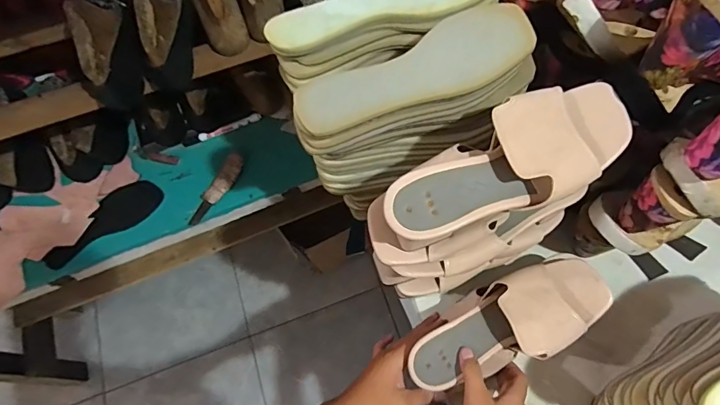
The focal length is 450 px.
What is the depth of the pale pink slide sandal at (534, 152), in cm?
38.9
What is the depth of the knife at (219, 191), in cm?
78.4
